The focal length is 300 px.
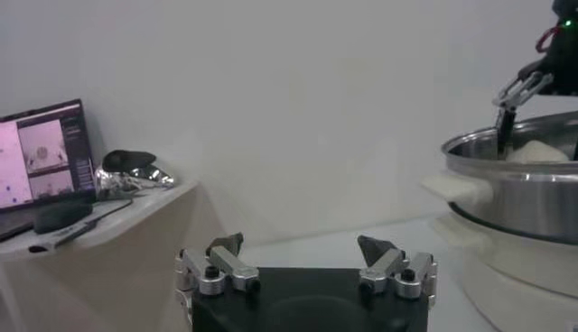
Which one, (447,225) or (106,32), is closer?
(447,225)

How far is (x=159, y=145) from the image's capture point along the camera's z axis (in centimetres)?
74.9

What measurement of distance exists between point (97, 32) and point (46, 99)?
22.5cm

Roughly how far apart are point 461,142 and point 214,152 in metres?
0.533

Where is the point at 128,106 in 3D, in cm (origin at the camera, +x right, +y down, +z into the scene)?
(-40.4, -15.1, 73.8)

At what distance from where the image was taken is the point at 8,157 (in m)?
0.756

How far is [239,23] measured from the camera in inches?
26.59

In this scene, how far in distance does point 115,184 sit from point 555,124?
83.8cm

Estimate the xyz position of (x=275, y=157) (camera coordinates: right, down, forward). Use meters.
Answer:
(-0.037, -0.024, 0.725)

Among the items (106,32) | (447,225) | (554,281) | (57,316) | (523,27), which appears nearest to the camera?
(554,281)

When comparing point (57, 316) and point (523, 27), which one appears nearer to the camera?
point (523, 27)

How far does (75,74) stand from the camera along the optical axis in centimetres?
73.7

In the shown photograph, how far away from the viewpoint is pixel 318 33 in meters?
0.662

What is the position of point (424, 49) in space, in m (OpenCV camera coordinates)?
(0.293, -0.259, 0.646)

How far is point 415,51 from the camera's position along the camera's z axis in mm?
649

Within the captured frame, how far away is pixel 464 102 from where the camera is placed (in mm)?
659

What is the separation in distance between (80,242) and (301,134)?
47.2cm

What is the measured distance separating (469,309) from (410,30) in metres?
0.548

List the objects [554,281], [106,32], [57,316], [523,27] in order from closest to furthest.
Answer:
[554,281] < [523,27] < [106,32] < [57,316]

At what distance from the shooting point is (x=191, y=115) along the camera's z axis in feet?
2.380

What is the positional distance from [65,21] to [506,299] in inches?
39.88

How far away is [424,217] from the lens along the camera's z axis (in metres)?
0.708
